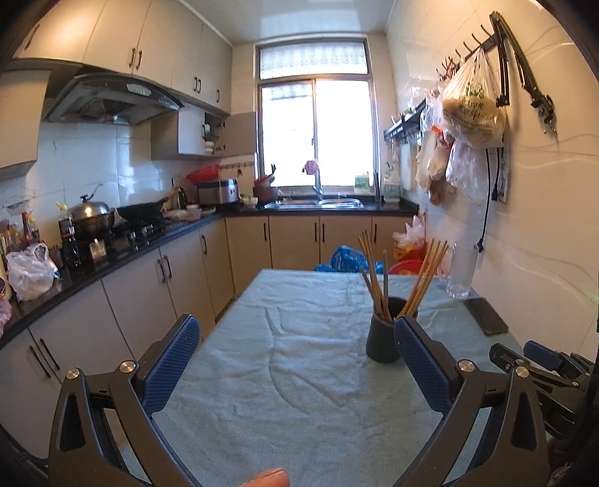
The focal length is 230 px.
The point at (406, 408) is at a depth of 260 mm.
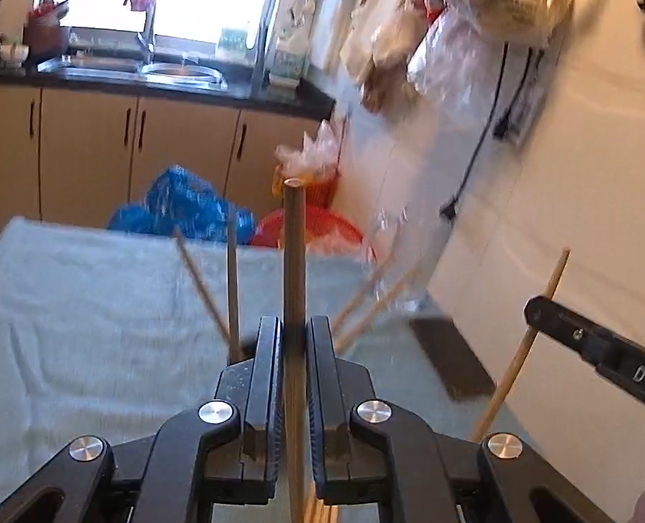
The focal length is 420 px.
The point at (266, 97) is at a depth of 1475 mm.
